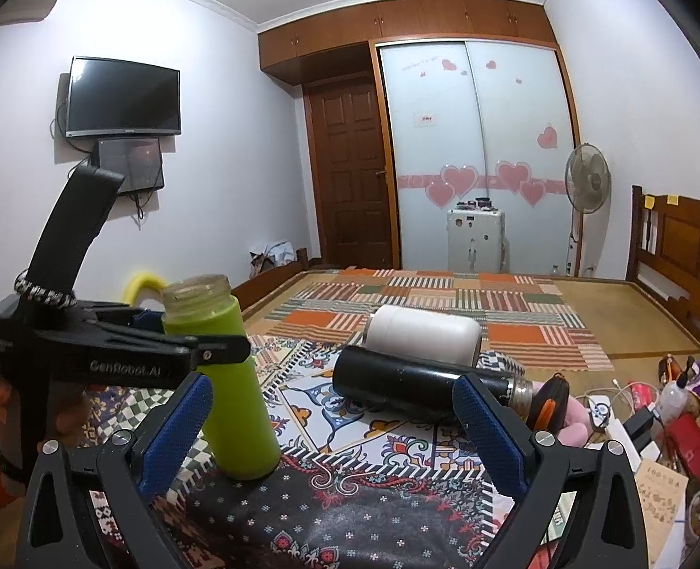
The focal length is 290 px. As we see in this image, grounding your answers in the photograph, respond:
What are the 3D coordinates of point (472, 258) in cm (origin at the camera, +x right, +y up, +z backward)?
(76.1, 16.8, -170.7)

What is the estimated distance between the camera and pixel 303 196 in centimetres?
290.5

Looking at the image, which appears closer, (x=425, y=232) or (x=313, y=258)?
(x=425, y=232)

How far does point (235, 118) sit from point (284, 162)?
0.76 metres

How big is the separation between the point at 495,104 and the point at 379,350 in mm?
2142

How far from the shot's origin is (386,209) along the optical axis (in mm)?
2720

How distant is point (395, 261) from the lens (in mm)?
2239

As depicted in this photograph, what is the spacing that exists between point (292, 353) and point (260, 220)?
1968 mm

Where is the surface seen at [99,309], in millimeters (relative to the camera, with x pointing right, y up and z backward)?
(-164, -14, -139)

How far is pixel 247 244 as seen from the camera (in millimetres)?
2034

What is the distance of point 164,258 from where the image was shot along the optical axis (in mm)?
1318

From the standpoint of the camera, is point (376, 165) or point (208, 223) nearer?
point (208, 223)

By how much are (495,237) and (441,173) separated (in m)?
0.66

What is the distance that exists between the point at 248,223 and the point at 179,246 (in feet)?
2.28

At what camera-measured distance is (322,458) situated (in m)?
0.23

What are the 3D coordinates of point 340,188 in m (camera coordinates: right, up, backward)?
(-0.084, 0.952, -2.814)

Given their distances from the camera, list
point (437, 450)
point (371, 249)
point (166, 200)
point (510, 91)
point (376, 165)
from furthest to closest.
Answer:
point (371, 249), point (376, 165), point (510, 91), point (166, 200), point (437, 450)

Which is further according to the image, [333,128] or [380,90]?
[333,128]

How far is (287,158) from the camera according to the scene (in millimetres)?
2546

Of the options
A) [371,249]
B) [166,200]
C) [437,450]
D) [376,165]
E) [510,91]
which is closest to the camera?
[437,450]

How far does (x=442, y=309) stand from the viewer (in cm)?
97.3

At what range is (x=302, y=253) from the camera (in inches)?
62.43

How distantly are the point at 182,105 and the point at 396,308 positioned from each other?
178.1cm
